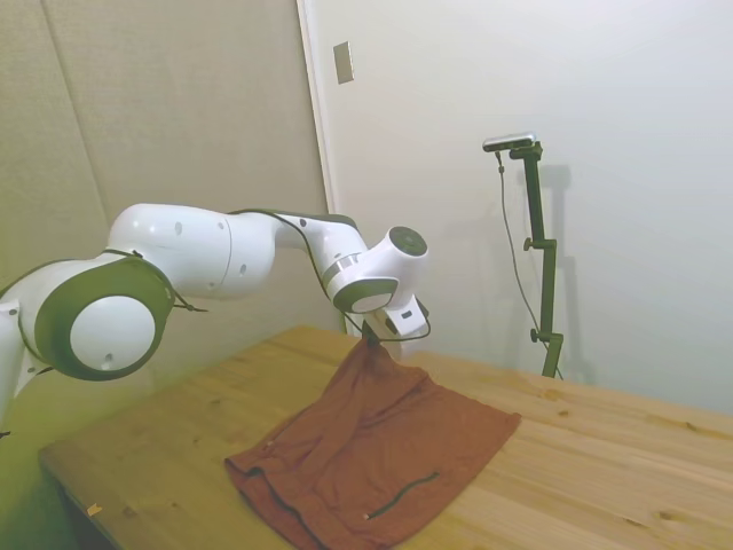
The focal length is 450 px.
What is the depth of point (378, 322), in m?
0.883
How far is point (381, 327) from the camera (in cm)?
87.8
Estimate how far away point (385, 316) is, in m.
0.818
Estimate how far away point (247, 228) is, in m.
0.547
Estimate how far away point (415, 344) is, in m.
0.851
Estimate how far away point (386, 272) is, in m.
0.720
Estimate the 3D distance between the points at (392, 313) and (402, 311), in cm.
2.1
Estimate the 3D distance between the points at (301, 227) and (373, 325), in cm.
28.9
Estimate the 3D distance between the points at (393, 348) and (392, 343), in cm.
1.3
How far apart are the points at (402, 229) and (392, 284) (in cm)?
9.4
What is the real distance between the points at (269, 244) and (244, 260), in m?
0.048
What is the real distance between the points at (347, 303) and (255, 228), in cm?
21.3
